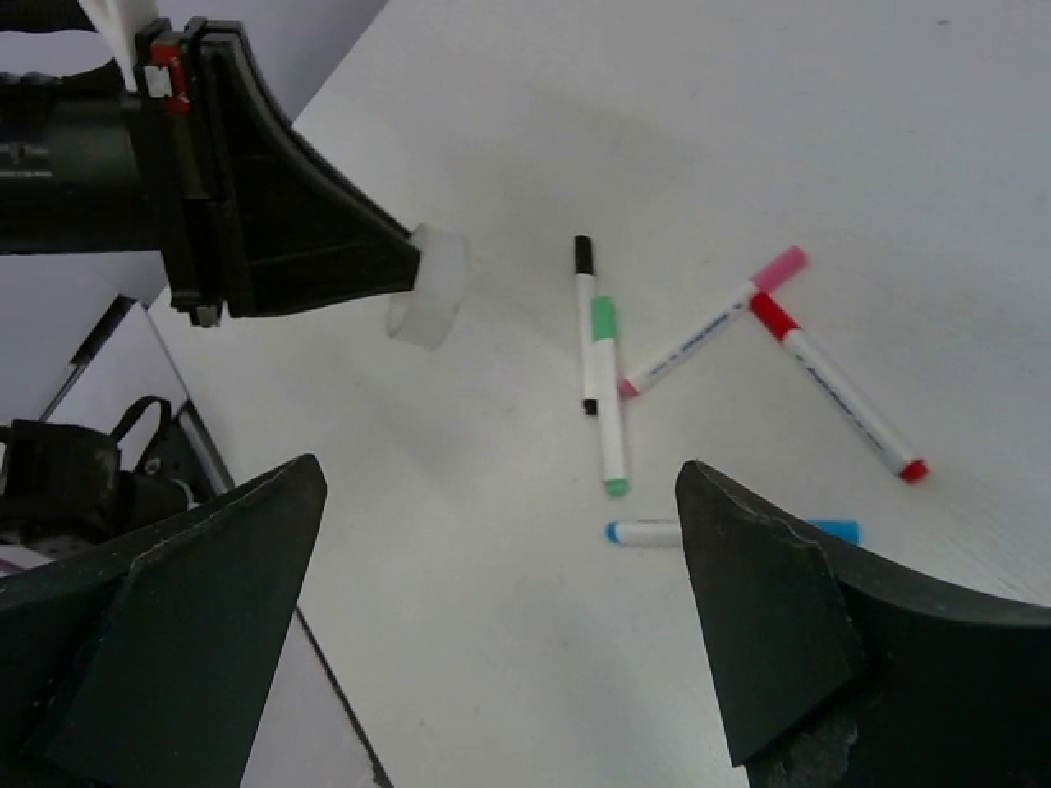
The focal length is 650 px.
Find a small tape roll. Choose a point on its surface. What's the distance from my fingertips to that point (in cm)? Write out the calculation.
Where the fingertips would meet: pixel (498, 475), depth ≈ 14.9 cm
Small tape roll: pixel (421, 316), depth ≈ 26.7 cm
Ahead = object depth − fingertip depth = 26.7 − 14.9 = 11.8 cm
Right of the fingertips ≈ -3.7 cm
Down from the fingertips ≈ -5.3 cm
Distance = √(ahead² + right² + down²) = √(11.8² + (-3.7)² + (-5.3)²) = 13.5 cm
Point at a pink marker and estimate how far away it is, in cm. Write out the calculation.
Pixel: (790, 261)
Edges: (622, 394), (802, 252)
Span in pixels = √((802 − 622)² + (394 − 252)²) = 229 px
True span ≈ 12.3 cm
Depth = focal length × true span ÷ span in pixels = 650 × 12.3 ÷ 229 = 34.9 cm
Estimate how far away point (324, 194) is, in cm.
24.6
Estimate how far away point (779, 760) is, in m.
0.094
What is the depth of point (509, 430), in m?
0.408
